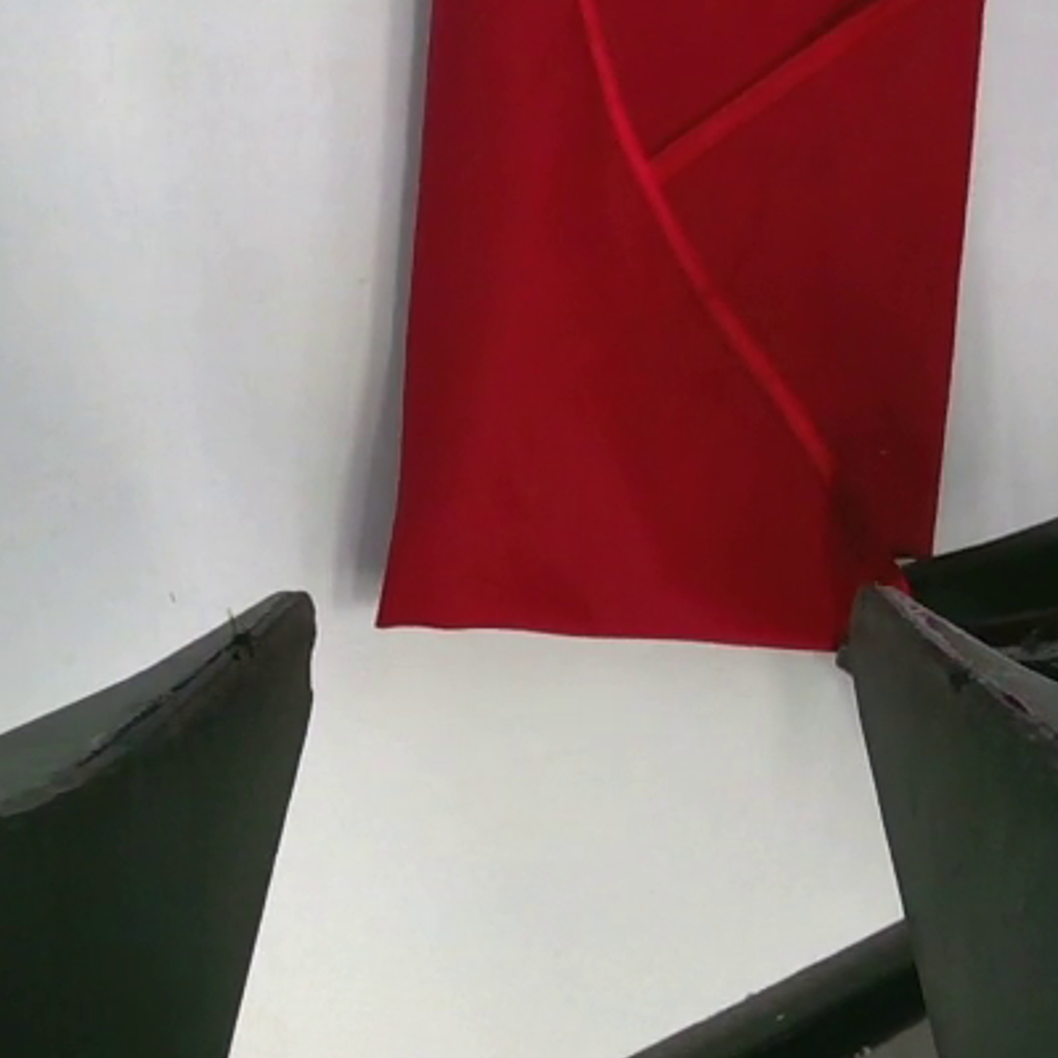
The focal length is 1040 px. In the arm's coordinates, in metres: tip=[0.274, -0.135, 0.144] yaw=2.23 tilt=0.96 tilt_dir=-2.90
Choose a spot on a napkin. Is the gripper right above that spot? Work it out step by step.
Napkin: pixel (664, 322)
Where the gripper would land: (318, 541)
Error right in the picture ≈ 0.105 m
Error up in the picture ≈ 0.062 m
Picture right, in the arm's axes = (cos(yaw), sin(yaw)) = (cos(2.23), sin(2.23)) = (-0.612, 0.790)
Picture up, in the arm's axes = (-sin(yaw), cos(yaw)) = (-0.790, -0.612)
Move = error right × picture right + error up × picture up = 0.105 × (-0.612, 0.790) + 0.062 × (-0.790, -0.612) = (-0.113, 0.045) m
Target = tip + move = (0.274, -0.135) + (-0.113, 0.045) = (0.161, -0.090) m
Length of the move = √((-0.113)² + 0.045²) = 0.122 m
Lined up (within 0.02 m)? 0.122 ≥ 0.02, so no
